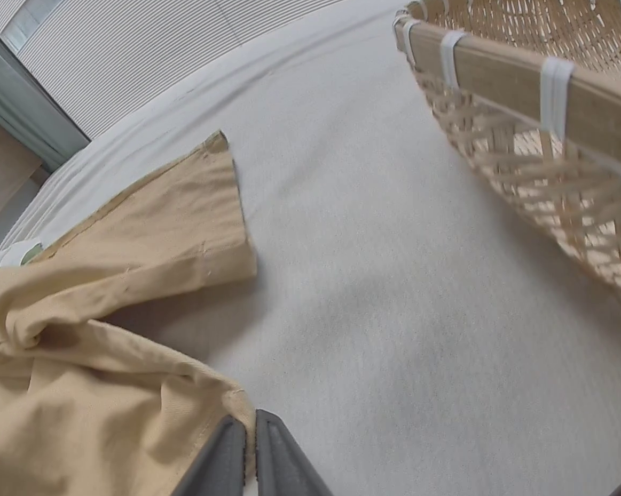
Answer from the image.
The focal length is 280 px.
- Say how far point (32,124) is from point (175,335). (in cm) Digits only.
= 142.1
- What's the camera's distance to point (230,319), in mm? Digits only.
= 130
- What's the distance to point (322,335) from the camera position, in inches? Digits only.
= 4.3
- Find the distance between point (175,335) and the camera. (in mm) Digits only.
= 133
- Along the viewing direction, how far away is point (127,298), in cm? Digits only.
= 10.4
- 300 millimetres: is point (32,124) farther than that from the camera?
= Yes.
